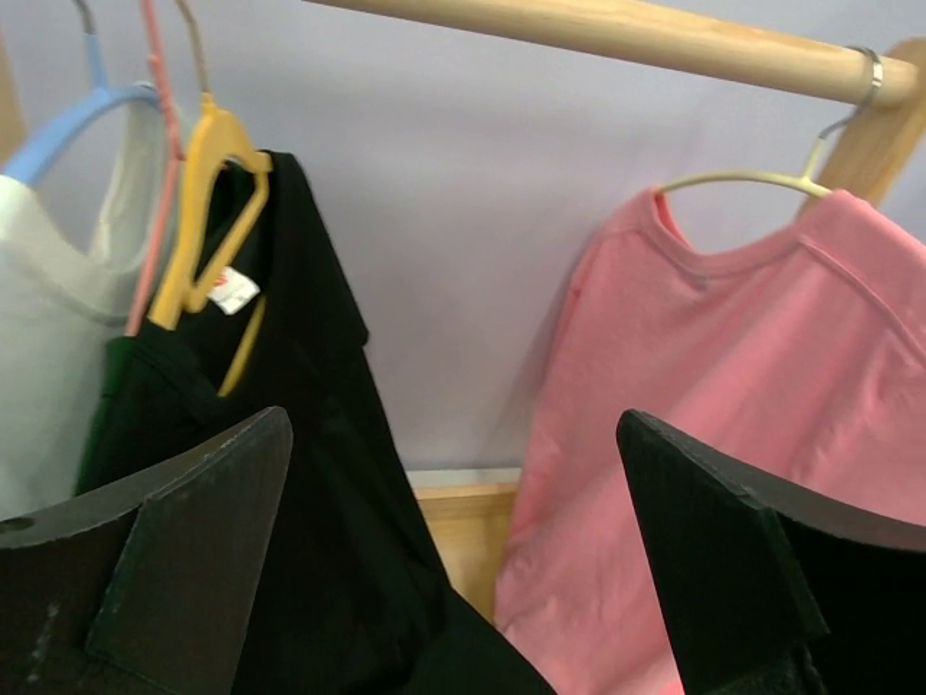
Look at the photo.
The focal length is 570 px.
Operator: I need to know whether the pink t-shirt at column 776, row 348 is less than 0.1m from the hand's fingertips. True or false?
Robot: False
